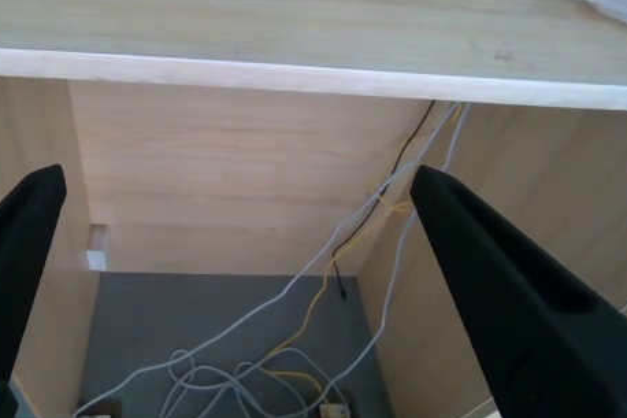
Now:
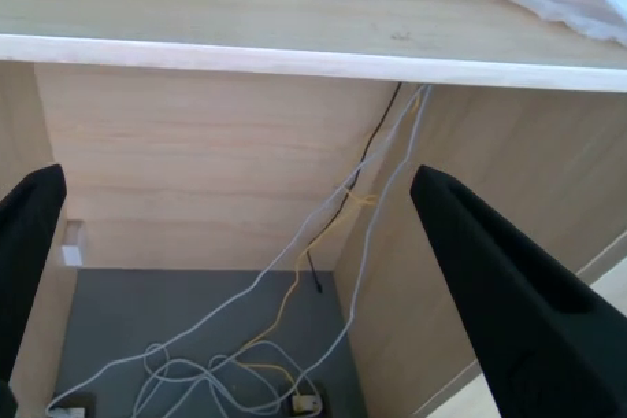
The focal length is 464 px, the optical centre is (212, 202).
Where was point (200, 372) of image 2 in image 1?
[226, 379]
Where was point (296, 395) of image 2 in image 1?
[324, 404]
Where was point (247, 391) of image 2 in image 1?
[273, 399]
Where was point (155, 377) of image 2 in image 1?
[180, 384]
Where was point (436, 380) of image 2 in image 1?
[476, 393]
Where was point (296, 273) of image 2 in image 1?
[324, 279]
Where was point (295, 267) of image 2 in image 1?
[323, 273]
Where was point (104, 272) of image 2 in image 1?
[127, 276]
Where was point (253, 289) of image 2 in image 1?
[284, 296]
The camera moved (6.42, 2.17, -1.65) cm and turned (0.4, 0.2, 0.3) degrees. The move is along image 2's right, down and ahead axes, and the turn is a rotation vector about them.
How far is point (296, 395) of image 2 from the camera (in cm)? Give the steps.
Same point in image 1: (324, 404)
Lens distortion: small
Without the rotation = (324, 404) rotated by (-0.4, -0.2, -0.3) degrees = (324, 407)
Shift in x = 324 - 296 = 28 px
Pixels from centre = 324 - 212 = 112 px
Depth = (focal length * move right - pixels from centre * move ahead) / shift = (464 * 6.42 - 112 * (-1.65)) / 28 = (2978.88 - (-184.8)) / 28 = 3163.68 / 28 = 113.0 cm
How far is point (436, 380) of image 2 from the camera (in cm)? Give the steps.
Same point in image 1: (476, 393)
Lens distortion: small
Without the rotation = (476, 393) rotated by (-0.4, -0.2, -0.3) degrees = (476, 395)
Shift in x = 476 - 436 = 40 px
Pixels from centre = 476 - 212 = 264 px
Depth = (focal length * move right - pixels from centre * move ahead) / shift = (464 * 6.42 - 264 * (-1.65)) / 40 = (2978.88 - (-435.6)) / 40 = 3414.48 / 40 = 85.4 cm
